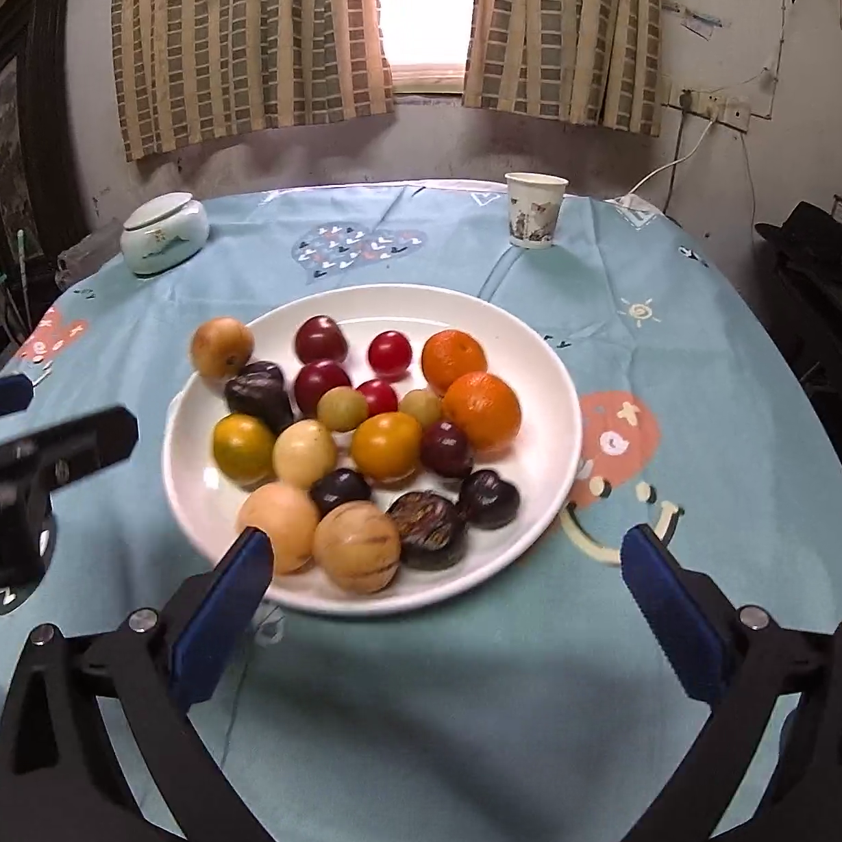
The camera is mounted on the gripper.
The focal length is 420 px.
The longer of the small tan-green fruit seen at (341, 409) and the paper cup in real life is the paper cup.
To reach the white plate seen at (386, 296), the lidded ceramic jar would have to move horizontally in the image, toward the right.
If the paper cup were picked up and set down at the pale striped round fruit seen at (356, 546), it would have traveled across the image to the left.
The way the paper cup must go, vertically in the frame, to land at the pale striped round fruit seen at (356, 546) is down.
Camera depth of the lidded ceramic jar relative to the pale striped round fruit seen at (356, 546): farther.
